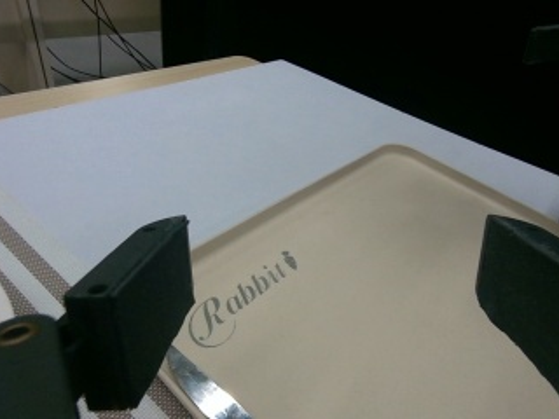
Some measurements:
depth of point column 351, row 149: 469 millimeters
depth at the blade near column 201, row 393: 209 millimeters
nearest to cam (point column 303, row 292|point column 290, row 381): point column 290, row 381
